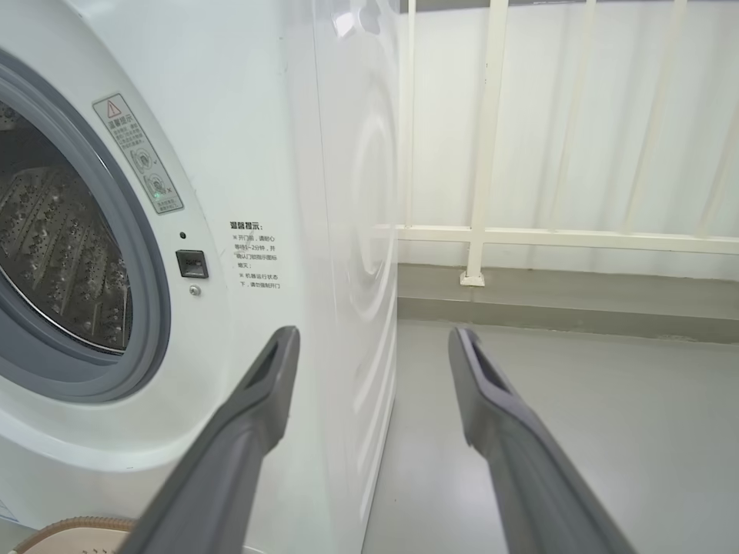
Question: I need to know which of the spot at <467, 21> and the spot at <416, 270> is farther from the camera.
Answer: The spot at <416, 270>.

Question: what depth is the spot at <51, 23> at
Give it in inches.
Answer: Approximately 9.4 inches.

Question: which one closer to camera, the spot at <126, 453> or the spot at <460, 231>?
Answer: The spot at <126, 453>.

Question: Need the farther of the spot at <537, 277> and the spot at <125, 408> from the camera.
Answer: The spot at <537, 277>.

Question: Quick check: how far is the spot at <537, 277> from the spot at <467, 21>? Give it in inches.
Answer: Approximately 30.6 inches.

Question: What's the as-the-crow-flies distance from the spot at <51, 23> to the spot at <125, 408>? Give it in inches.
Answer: Approximately 13.5 inches.

